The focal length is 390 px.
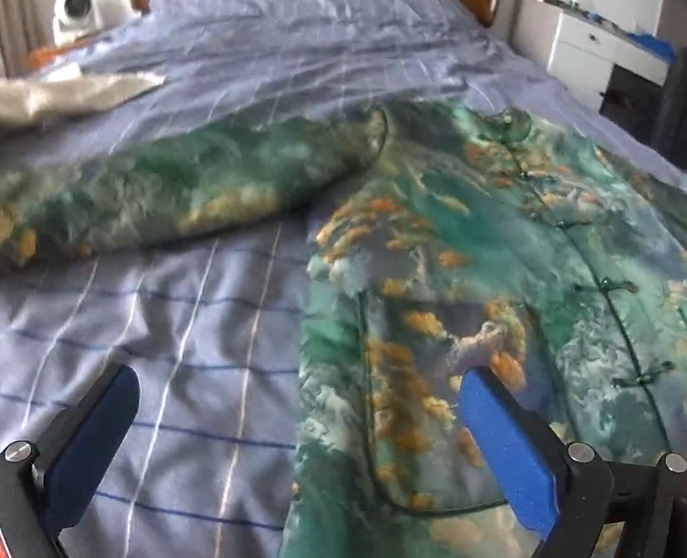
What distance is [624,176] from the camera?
46.2cm

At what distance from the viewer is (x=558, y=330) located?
261mm

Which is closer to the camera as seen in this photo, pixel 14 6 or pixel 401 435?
pixel 401 435

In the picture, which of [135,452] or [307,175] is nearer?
[135,452]

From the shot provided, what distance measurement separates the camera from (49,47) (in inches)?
48.95

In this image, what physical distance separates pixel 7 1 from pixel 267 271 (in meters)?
2.29

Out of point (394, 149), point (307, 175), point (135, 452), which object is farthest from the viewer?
point (394, 149)

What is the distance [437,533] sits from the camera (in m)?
0.16

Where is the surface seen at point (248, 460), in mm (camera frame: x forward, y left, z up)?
(194, 49, -101)

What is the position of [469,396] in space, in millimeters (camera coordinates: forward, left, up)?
(112, -39, -36)

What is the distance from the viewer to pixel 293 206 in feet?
1.10

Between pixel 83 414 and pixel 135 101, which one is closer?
pixel 83 414

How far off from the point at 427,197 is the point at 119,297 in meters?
0.28

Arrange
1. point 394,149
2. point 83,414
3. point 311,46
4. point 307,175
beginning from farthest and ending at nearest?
point 311,46
point 394,149
point 307,175
point 83,414

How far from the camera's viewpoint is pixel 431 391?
0.22m

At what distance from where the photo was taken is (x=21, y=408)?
0.18 meters

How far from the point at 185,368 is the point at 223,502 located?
91 millimetres

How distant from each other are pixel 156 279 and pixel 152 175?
113 mm

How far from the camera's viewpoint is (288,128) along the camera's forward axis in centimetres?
39.5

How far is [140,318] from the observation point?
0.811 ft

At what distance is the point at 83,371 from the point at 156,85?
0.53 metres

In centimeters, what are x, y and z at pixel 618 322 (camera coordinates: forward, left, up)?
(27.2, -23.6, -4.0)

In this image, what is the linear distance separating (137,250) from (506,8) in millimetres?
2216
